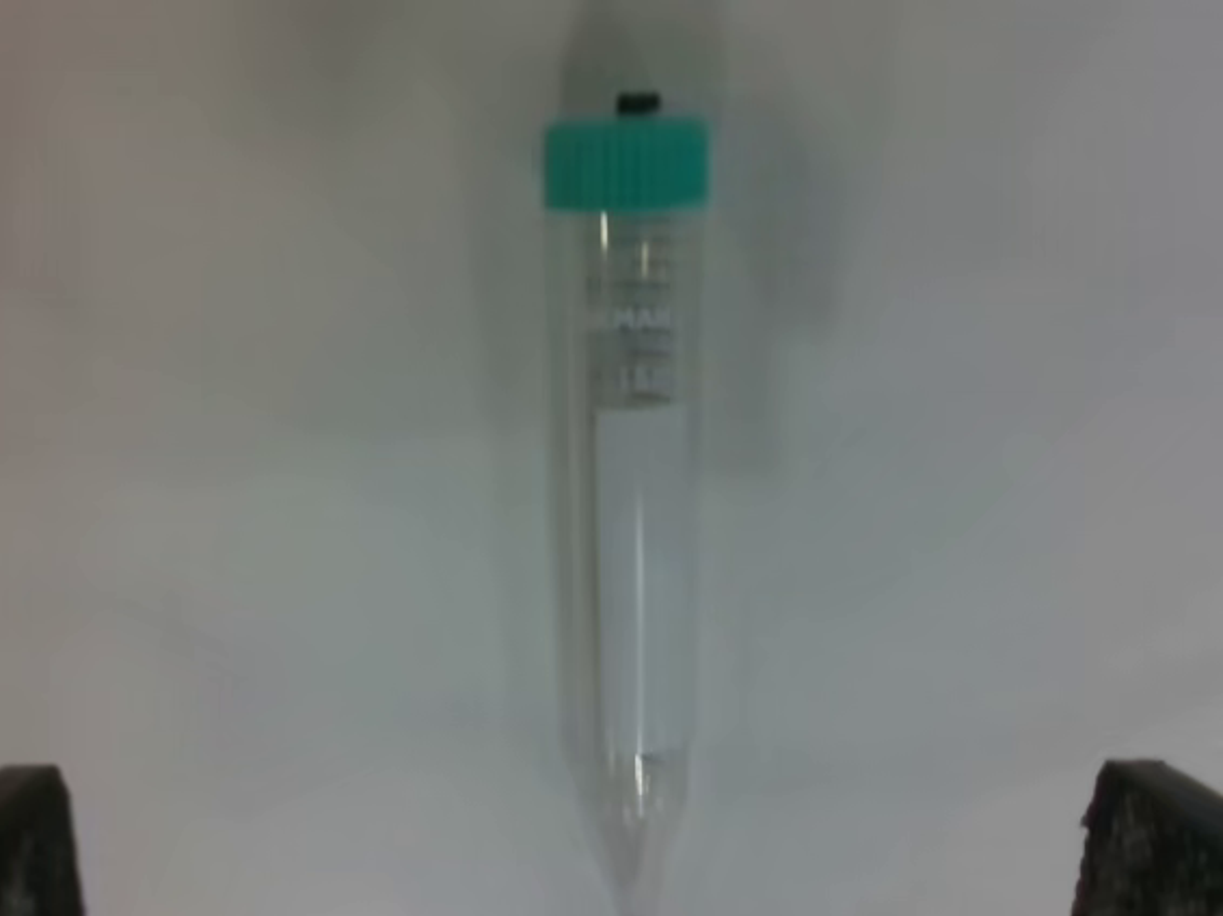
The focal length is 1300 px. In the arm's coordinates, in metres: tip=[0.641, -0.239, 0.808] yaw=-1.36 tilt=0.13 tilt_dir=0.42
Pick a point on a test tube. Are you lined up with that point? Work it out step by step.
Test tube: pixel (629, 541)
Going straight down, the gripper lands at: (569, 584)
Error right in the picture ≈ 0.010 m
Error up in the picture ≈ 0.007 m
Picture right, in the arm's axes = (cos(yaw), sin(yaw)) = (cos(-1.36), sin(-1.36)) = (0.209, -0.978)
Picture up, in the arm's axes = (-sin(yaw), cos(yaw)) = (0.978, 0.209)
Move = error right · picture right + error up · picture up = 0.010 · (0.209, -0.978) + 0.007 · (0.978, 0.209) = (0.009, -0.008) m
Target = tip + move = (0.641, -0.239) + (0.009, -0.008) = (0.650, -0.247) m
Distance to move = √(0.009² + (-0.008)²) = 0.012 m
Lined up (within 0.02 m)? 0.012 < 0.02, so yes
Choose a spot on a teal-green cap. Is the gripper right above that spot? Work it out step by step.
Teal-green cap: pixel (625, 165)
Going straight down, the gripper lands at: (569, 584)
Error right in the picture ≈ 0.007 m
Error up in the picture ≈ 0.062 m
Picture right, in the arm's axes = (cos(yaw), sin(yaw)) = (cos(-1.36), sin(-1.36)) = (0.209, -0.978)
Picture up, in the arm's axes = (-sin(yaw), cos(yaw)) = (0.978, 0.209)
Move = error right · picture right + error up · picture up = 0.007 · (0.209, -0.978) + 0.062 · (0.978, 0.209) = (0.062, 0.006) m
Target = tip + move = (0.641, -0.239) + (0.062, 0.006) = (0.703, -0.233) m
Distance to move = √(0.062² + 0.006²) = 0.062 m
Lined up (within 0.02 m)? 0.062 ≥ 0.02, so no
